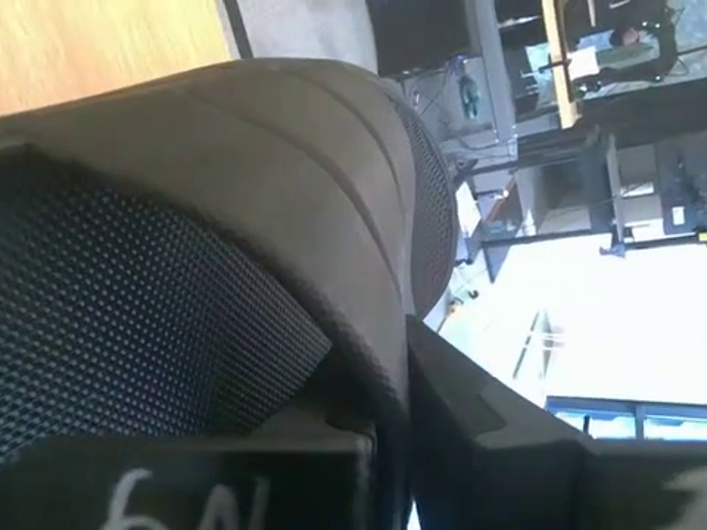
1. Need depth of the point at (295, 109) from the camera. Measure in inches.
About 4 in from the camera.
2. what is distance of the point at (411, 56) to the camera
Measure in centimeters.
Roughly 275 cm.
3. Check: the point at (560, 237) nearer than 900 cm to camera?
yes
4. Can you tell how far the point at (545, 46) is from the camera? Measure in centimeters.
The camera is 285 cm from the point at (545, 46).
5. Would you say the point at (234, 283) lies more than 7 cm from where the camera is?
yes
